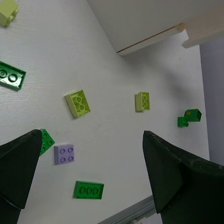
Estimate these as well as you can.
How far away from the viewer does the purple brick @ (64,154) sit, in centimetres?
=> Looks like 32 centimetres.
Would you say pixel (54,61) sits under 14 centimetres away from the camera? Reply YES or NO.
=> NO
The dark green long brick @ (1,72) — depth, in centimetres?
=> Maybe 27 centimetres.
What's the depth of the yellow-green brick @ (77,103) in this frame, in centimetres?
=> Around 35 centimetres.
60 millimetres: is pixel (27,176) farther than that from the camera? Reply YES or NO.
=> YES
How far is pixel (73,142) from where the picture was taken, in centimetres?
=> Maybe 36 centimetres.
